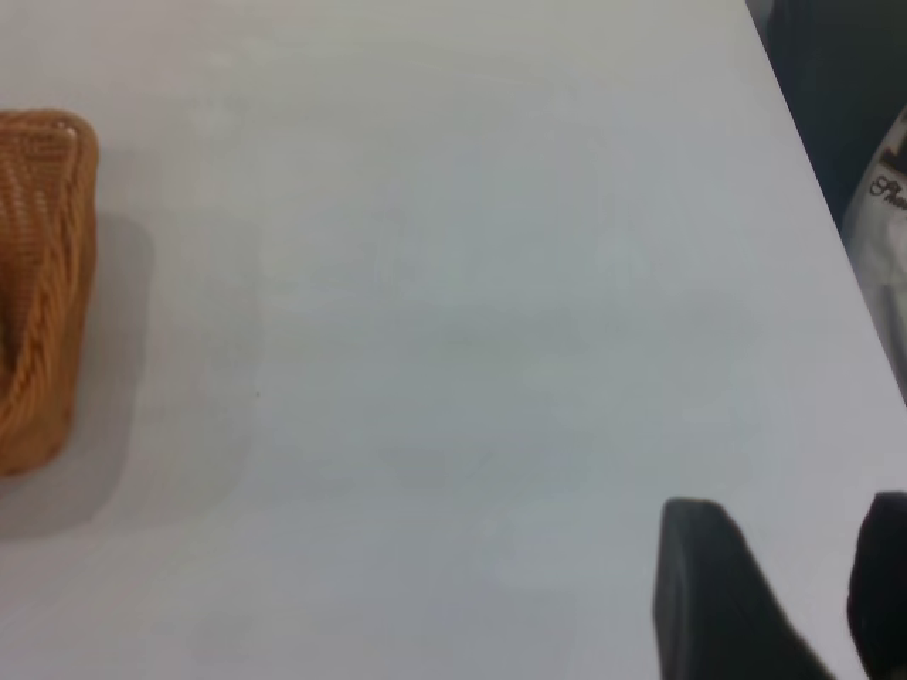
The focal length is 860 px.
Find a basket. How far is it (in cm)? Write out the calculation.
Position in the image: (48, 148)
Opposite edges: (49, 111), (49, 459)
Size in pixels = 459 − 111 = 348 px
True size ≈ 18.1 cm
Depth = focal length × true size / size in pixels = 860 × 18.1 / 348 = 44.7 cm
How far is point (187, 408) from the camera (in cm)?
46.5
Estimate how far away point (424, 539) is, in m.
0.431
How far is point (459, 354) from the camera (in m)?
0.487
